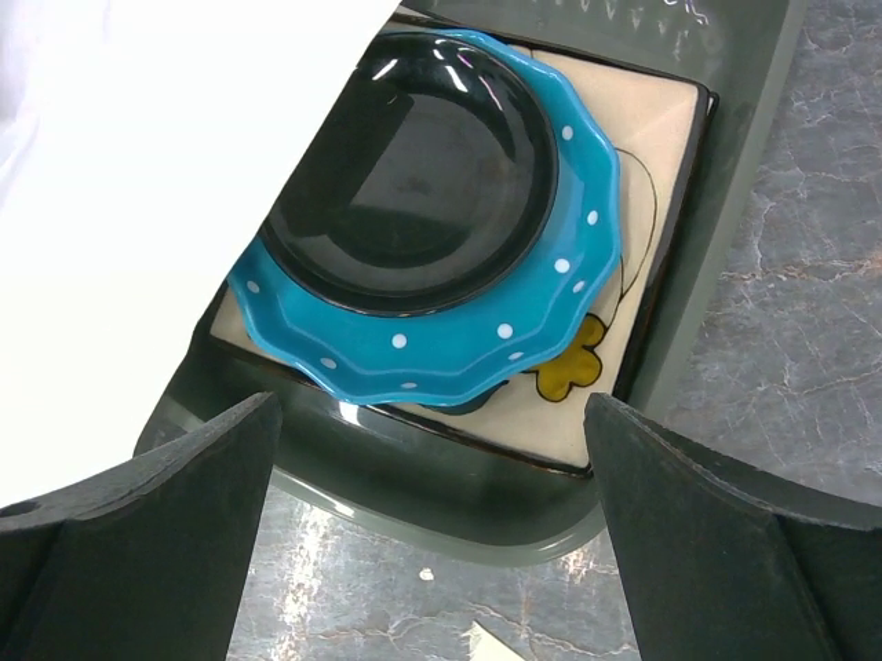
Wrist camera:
> What's the along-axis gap between the gripper tips and the dark green tray at 433,492?
A: 3.4 cm
B: 10.5 cm
C: 5.9 cm
D: 1.9 cm
A: 3.4 cm
> What's the along-axis gap between the gripper tips and the white paper at 160,120?
A: 20.1 cm
B: 2.9 cm
C: 10.5 cm
D: 5.5 cm
A: 20.1 cm
> Can you see if the white paper at 160,120 is left of the fingertips?
A: Yes
B: No
A: Yes
